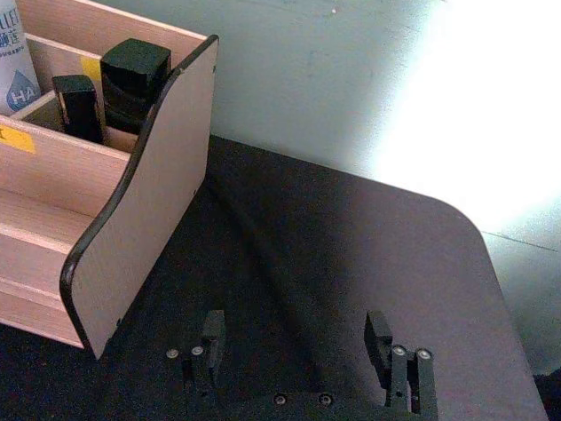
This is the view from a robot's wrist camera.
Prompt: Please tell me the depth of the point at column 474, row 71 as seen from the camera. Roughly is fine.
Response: 329 millimeters

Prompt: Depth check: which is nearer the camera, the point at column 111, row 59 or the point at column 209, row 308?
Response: the point at column 111, row 59

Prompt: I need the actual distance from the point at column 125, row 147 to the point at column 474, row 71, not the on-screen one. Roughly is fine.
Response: 316 millimeters

